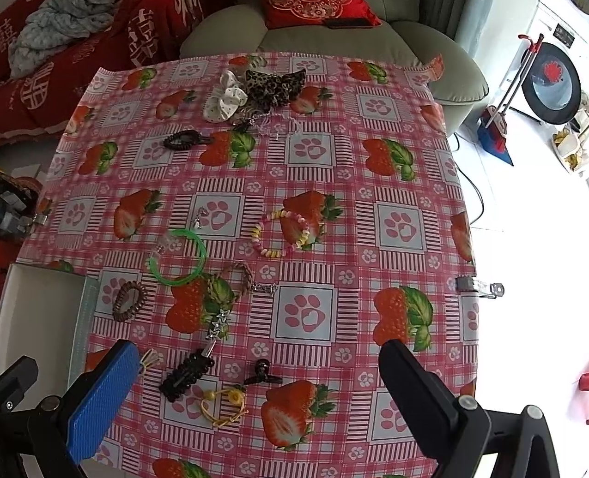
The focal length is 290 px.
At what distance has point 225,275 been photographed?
1.132 ft

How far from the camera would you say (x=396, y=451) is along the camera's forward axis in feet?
0.858

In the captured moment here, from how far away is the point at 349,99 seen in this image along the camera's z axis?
0.479 meters

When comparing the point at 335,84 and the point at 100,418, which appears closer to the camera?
the point at 100,418

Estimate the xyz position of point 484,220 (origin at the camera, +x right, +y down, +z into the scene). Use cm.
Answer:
(84.4, -9.7, 105.4)

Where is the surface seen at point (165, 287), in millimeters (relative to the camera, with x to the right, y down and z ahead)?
(-166, 61, 337)

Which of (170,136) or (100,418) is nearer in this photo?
(100,418)

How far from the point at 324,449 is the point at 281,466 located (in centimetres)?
5.5

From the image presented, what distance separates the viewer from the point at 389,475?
0.810 feet

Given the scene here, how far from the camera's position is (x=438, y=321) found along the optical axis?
0.329 m

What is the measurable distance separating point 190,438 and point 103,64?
4.325 ft

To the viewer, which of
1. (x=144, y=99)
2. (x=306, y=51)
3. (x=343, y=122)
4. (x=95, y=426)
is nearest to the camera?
(x=95, y=426)

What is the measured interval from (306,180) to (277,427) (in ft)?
1.068

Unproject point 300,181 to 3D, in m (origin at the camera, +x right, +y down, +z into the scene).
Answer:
(0.010, -0.082, 0.401)

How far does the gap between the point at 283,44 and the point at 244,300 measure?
2.624 ft

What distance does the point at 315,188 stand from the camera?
0.396 meters

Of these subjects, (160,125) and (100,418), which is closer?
(100,418)

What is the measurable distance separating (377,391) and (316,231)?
216 mm

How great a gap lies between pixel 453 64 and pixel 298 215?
755 millimetres

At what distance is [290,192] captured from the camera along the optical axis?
0.394 metres

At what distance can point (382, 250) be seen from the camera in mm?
363

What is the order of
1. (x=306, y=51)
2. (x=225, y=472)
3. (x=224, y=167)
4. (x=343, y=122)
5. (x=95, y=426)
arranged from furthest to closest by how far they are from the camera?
(x=306, y=51) > (x=343, y=122) > (x=224, y=167) > (x=225, y=472) > (x=95, y=426)

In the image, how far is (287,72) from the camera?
51.3 centimetres
